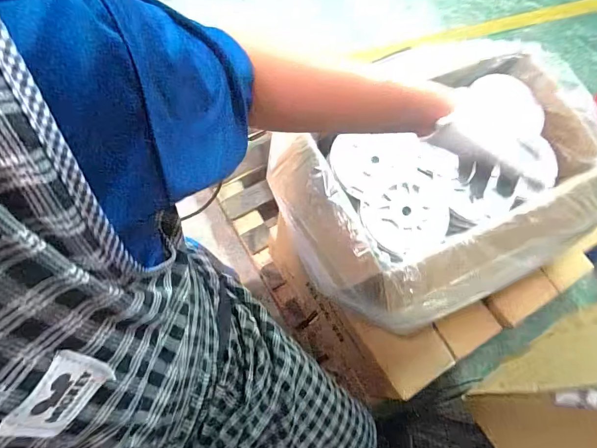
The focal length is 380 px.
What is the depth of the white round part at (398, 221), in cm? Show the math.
Endpoints: (358, 213), (449, 213)
Physical size ≈ 14.1 cm
Size in pixels = 449 − 358 = 91 px
Distance = focal length × physical size / size in pixels = 380 × 14.1 / 91 = 58.9 cm
